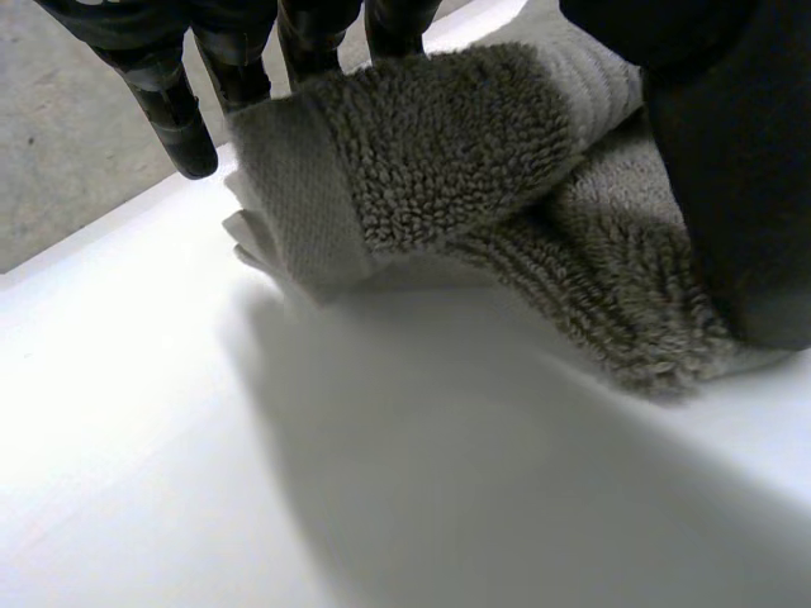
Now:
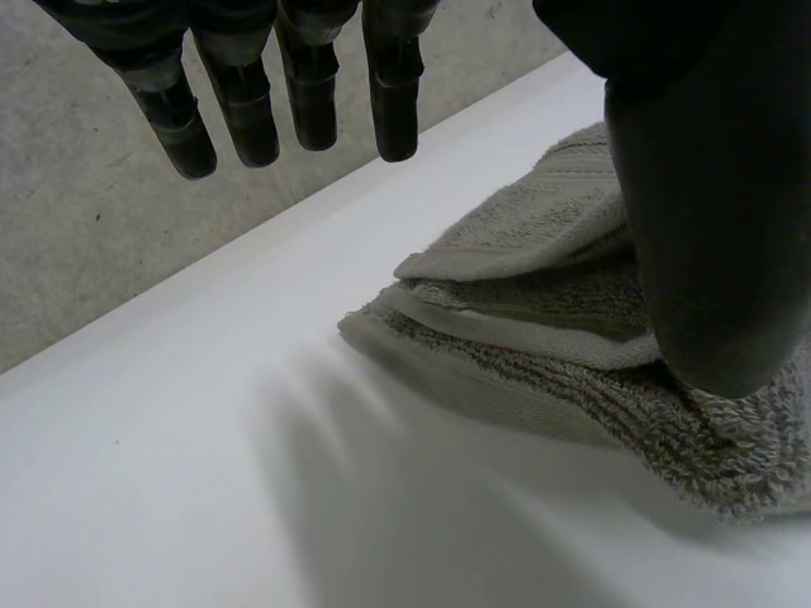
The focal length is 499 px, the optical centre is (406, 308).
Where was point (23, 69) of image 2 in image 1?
out of view
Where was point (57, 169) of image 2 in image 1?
out of view
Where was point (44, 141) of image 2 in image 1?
out of view
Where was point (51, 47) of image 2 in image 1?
out of view
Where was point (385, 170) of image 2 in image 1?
hidden
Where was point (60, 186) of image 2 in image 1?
out of view
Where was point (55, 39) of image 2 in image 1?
out of view
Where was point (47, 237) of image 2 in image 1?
out of view
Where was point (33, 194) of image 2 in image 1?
out of view
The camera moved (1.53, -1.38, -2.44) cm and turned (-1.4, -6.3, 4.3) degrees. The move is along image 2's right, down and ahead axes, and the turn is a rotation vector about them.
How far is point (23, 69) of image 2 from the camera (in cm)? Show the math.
Match in image 1: out of view, so can't triangulate
Depth by eye ≈ 51.2 cm
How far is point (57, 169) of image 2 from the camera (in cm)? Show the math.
Match in image 1: out of view, so can't triangulate
Depth by eye ≈ 54.6 cm
